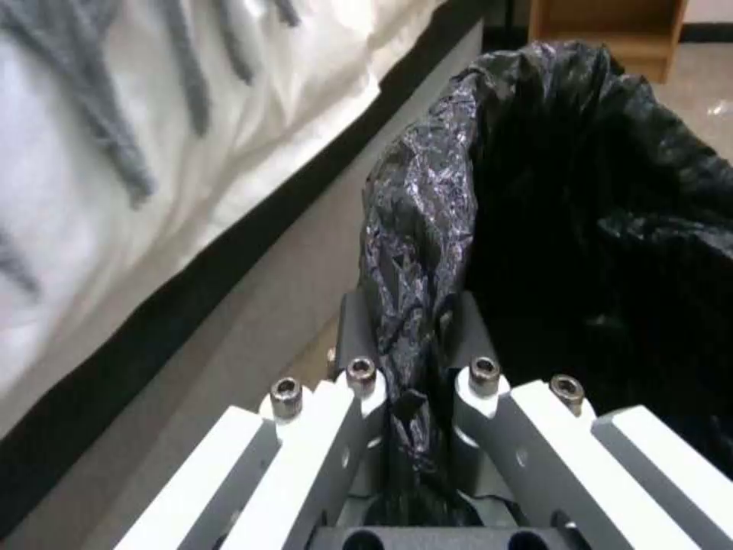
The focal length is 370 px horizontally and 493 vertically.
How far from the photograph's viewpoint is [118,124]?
8.61 inches

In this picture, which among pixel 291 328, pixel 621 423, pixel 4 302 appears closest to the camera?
pixel 621 423

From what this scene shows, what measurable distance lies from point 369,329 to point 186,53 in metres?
0.224

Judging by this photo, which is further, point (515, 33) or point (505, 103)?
point (515, 33)

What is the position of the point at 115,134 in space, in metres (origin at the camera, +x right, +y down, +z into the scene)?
(-0.147, -0.062, 0.214)

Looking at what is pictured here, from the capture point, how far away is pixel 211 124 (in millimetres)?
276

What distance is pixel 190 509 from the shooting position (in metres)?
0.068

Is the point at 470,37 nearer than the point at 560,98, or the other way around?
the point at 560,98

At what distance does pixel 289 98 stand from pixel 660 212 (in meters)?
0.284

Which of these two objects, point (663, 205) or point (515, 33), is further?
point (515, 33)

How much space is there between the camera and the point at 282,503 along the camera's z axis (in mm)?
66

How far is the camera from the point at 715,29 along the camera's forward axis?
121.0 centimetres

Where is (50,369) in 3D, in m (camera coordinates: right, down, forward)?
(-0.196, 0.042, 0.227)

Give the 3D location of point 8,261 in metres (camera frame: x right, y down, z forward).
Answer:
(-0.175, -0.006, 0.179)

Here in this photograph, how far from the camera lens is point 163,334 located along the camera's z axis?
1.103 ft

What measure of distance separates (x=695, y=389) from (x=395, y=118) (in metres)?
0.551

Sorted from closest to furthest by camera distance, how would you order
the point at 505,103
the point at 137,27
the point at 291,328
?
1. the point at 505,103
2. the point at 137,27
3. the point at 291,328

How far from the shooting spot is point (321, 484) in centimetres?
7.3

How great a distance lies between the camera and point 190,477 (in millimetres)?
73

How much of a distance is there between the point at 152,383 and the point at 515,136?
1.272 ft

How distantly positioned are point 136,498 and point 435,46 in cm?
74.5

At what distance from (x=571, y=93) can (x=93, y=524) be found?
1.607 feet

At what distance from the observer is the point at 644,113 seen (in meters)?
0.161
